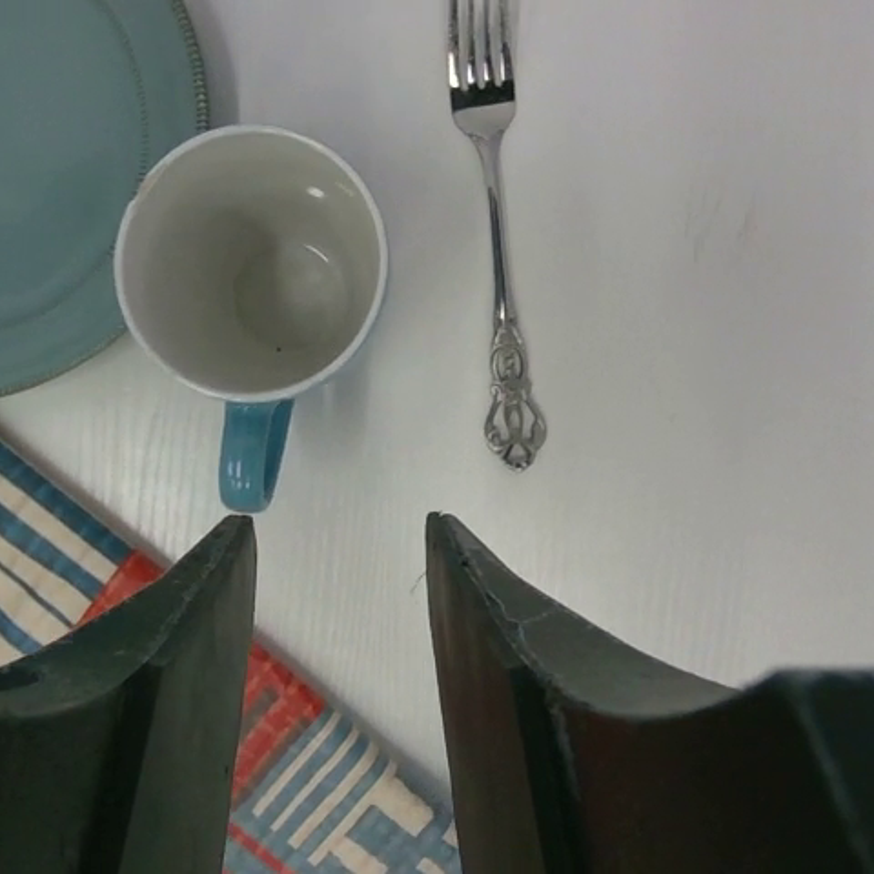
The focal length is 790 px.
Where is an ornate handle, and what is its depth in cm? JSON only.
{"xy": [512, 426], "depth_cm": 33.3}
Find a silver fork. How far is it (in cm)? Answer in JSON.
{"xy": [481, 73], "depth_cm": 32.0}
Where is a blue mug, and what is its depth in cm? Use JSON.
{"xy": [250, 250], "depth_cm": 32.5}
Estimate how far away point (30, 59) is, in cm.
32.6
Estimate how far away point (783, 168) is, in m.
0.32
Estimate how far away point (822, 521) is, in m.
0.33
